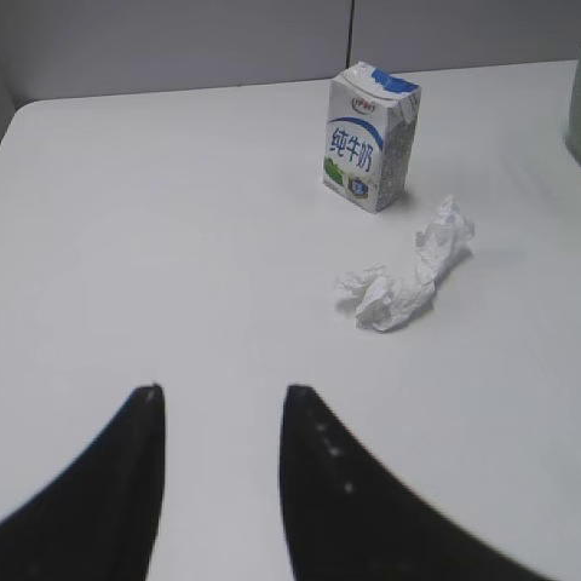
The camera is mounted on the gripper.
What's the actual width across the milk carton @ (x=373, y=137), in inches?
Close to 2.8 in.
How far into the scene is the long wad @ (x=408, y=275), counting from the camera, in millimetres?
I'd say 457 mm.
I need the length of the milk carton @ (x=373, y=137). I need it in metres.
About 0.112 m.
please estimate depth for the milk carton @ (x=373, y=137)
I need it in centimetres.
46.5 cm, roughly.
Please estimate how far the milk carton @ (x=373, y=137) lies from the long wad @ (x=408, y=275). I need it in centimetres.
Roughly 11.1 cm.
